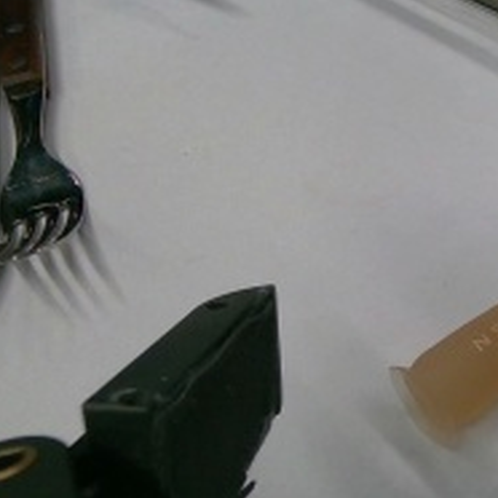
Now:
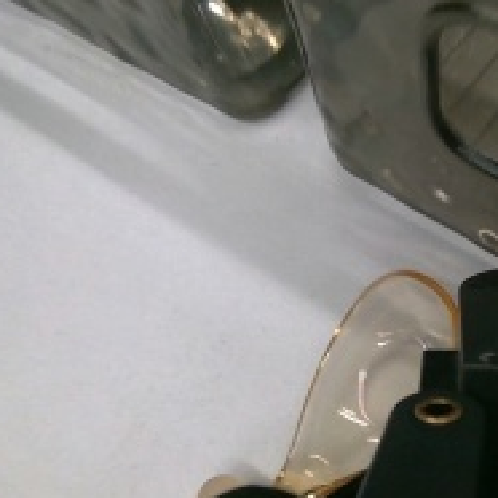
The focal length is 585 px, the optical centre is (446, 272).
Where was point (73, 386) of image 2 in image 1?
[484, 169]
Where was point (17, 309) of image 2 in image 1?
[442, 127]
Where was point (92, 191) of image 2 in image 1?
[486, 78]
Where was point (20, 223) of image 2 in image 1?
[439, 87]
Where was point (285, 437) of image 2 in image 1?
out of view
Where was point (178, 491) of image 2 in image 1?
out of view
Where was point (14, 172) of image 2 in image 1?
[432, 63]
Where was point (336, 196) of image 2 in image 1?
out of view
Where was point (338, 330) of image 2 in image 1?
out of view
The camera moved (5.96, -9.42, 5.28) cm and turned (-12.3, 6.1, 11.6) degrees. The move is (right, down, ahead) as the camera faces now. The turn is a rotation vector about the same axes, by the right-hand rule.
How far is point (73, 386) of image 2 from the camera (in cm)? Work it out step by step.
Same point in image 1: (484, 169)
Lens distortion: small
Corrected for the turn = (484, 169) rotated by (12.3, -6.1, -11.6) degrees = (386, 33)
Parallax in y = 33 - 386 = -353 px
Pixels from centre = 33 - 272 = -239 px
Depth = (focal length * move down - pixels from centre * move ahead) / parallax = (585 * (-9.42) - (-239) * 5.28) / (-353) = (-5510.7 - (-1261.92)) / (-353) = -4248.78 / (-353) = 12.0 cm
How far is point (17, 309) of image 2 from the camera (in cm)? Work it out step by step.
Same point in image 1: (442, 127)
Lens distortion: too large to triangulate
Depth by eye ~ 12.8 cm
